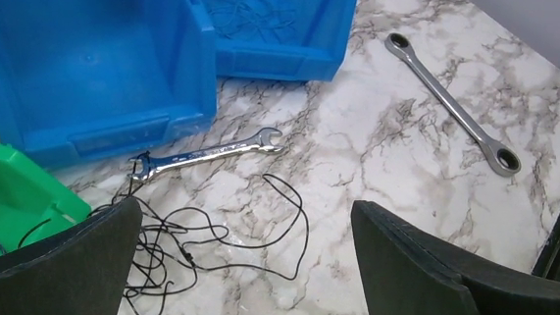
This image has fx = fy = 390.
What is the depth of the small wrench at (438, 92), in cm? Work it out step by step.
Actual span ≈ 22.8 cm
Edge pixels: (387, 37), (515, 173)
Apparent span = √((515 - 387)² + (173 - 37)²) = 187 px
Distance = focal length · actual span / apparent span = 390 · 22.8 / 187 = 47.6 cm
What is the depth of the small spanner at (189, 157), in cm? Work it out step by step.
Actual span ≈ 12.1 cm
Edge pixels: (143, 167), (270, 140)
Apparent span = √((270 - 143)² + (167 - 140)²) = 130 px
Distance = focal length · actual span / apparent span = 390 · 12.1 / 130 = 36.3 cm
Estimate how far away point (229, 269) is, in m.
0.304
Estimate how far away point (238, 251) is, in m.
0.314
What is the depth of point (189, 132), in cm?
32.8
